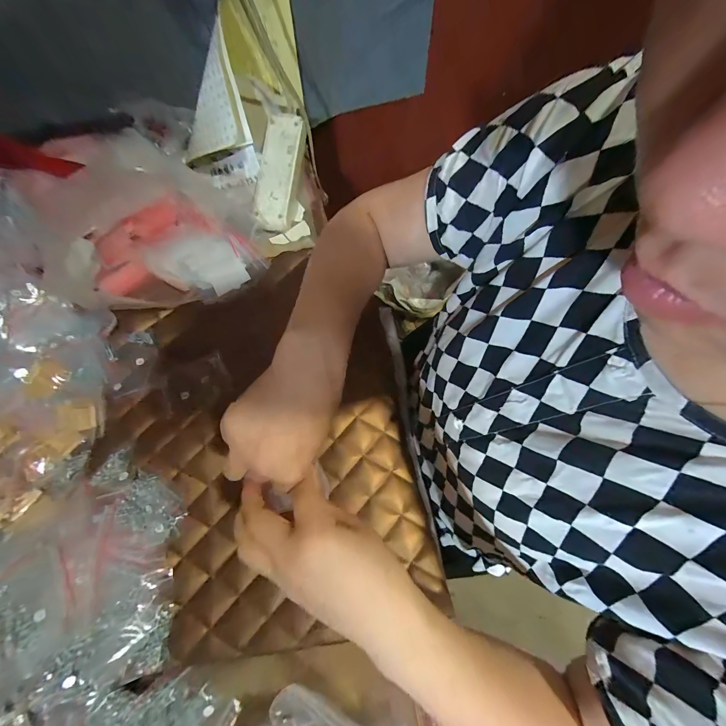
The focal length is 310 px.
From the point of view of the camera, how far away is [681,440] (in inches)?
6.48

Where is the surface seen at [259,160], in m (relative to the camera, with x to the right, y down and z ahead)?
(-0.177, -0.348, 0.532)

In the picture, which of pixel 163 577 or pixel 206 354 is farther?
pixel 206 354

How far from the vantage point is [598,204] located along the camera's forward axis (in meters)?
0.19

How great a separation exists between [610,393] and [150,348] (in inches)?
20.64

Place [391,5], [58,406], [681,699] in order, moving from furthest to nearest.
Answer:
1. [391,5]
2. [58,406]
3. [681,699]

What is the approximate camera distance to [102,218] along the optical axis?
46.6 centimetres

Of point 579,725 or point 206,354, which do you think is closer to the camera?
point 579,725

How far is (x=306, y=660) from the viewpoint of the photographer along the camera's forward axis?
345 millimetres

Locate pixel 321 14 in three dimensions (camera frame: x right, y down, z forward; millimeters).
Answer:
(-64, -534, 475)

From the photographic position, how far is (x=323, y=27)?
1.631 feet

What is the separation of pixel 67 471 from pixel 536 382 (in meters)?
0.57

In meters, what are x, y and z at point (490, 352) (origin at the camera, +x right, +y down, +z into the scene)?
(0.113, -0.009, 0.274)

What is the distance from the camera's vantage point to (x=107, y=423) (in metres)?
0.42

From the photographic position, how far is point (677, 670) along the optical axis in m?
0.17

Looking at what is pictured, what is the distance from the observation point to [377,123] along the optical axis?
67.4 cm

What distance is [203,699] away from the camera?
1.077 feet

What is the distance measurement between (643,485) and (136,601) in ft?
1.55

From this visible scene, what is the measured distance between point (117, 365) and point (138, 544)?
0.24 meters

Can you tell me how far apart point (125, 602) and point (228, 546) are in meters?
0.11

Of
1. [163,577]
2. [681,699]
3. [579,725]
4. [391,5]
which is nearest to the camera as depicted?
[681,699]

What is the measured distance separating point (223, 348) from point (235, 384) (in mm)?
61
